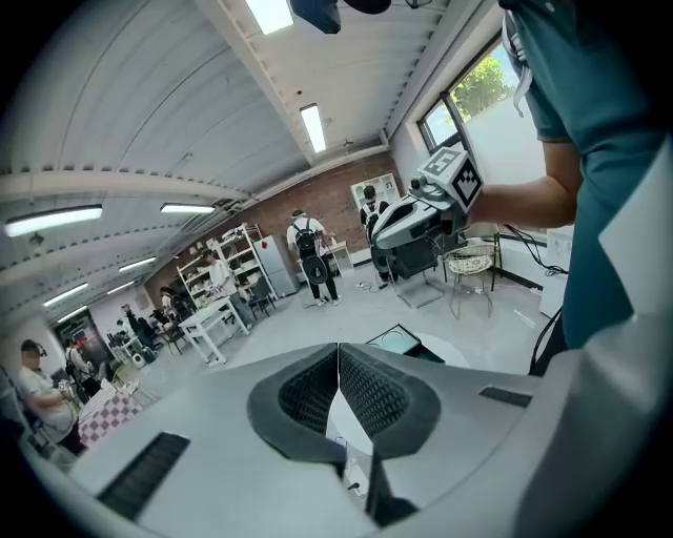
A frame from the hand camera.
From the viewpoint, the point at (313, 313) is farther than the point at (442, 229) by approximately 2.7 m.
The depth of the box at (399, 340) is 0.6 m.
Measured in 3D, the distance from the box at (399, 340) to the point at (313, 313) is 2.5 m.
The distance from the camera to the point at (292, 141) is 2.7 m.
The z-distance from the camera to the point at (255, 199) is 3.8 m.
